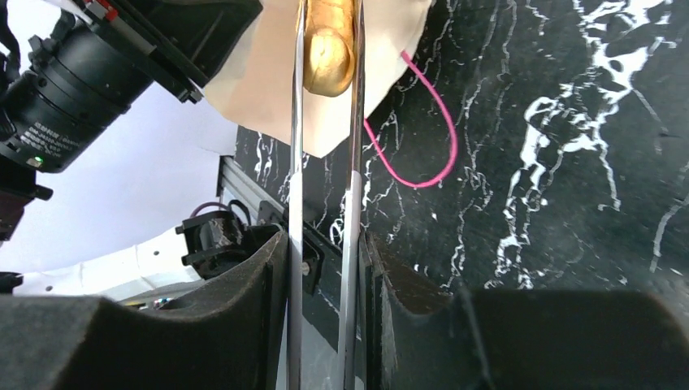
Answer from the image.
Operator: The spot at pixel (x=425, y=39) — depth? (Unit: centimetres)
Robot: 32.3
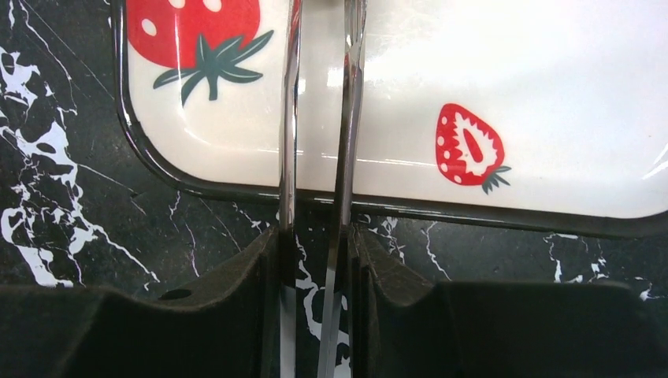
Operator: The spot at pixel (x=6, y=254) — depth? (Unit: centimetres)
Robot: 18.7
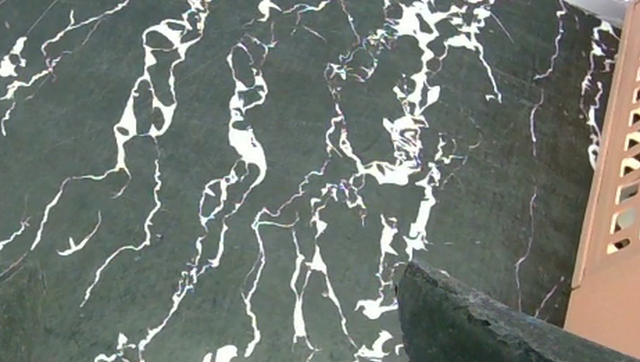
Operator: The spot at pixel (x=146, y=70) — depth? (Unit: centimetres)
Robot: 31.0
